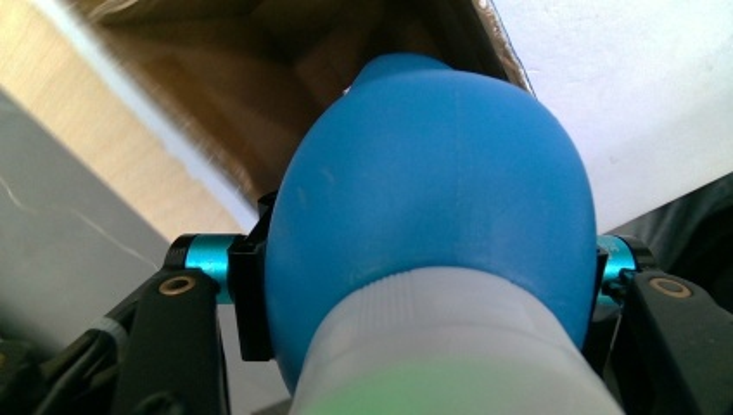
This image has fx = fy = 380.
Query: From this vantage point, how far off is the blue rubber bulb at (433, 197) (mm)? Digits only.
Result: 77
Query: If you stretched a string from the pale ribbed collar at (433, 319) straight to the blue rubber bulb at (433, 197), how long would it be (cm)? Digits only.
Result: 2.7
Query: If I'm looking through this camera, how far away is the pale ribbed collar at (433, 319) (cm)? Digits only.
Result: 5.9
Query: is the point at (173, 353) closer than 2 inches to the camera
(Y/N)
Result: N
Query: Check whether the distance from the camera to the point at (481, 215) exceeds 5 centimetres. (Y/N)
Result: Y
